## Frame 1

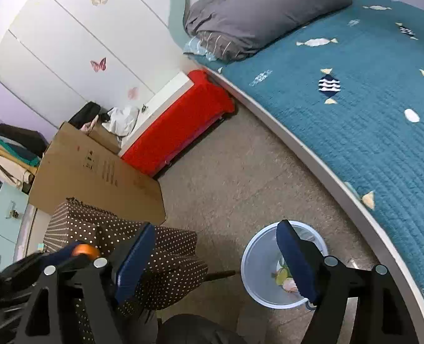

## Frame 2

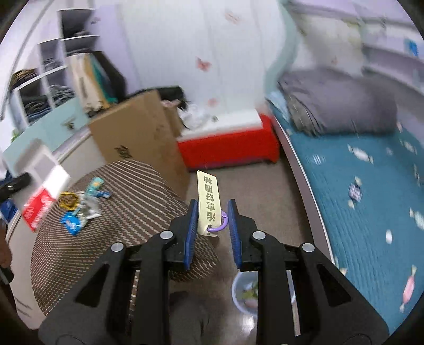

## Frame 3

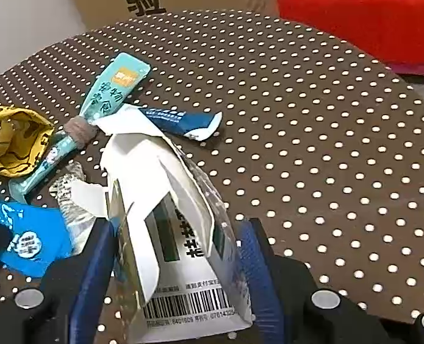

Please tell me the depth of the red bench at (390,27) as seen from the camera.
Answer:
roughly 98.9 cm
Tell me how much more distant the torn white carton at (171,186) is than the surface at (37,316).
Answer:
roughly 4.9 cm
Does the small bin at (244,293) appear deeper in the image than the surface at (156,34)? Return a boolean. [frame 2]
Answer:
false
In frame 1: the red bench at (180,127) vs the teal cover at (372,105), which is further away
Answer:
the red bench
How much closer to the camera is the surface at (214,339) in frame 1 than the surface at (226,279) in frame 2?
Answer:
44.2 cm
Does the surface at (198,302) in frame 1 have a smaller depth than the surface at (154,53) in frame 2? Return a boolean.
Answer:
true
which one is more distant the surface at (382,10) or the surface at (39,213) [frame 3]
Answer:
the surface at (382,10)
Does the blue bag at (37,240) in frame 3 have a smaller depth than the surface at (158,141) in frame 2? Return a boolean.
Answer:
true
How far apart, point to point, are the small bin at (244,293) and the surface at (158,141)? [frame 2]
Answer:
roughly 99.6 cm
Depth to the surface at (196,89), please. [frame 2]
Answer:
roughly 135.4 cm
